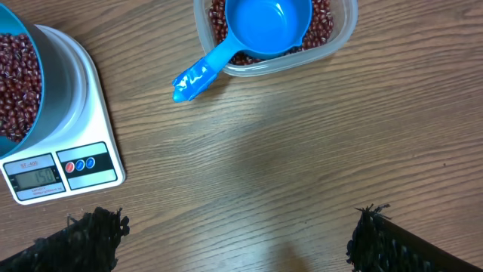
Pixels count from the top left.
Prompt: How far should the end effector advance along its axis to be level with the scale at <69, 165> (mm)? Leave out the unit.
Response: 199

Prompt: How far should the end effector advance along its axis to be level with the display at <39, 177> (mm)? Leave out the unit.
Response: 195

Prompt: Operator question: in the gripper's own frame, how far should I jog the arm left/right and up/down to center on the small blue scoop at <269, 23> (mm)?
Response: 31 right, 72 up

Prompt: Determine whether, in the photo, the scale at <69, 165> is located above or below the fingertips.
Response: above

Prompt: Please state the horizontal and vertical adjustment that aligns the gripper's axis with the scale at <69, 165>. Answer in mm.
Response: 223 left, 98 down

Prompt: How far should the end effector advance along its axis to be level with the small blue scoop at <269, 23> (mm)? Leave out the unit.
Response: 223

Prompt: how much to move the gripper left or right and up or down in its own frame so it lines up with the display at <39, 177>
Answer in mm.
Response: 266 left, 114 down

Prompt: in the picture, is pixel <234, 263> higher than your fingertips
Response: no

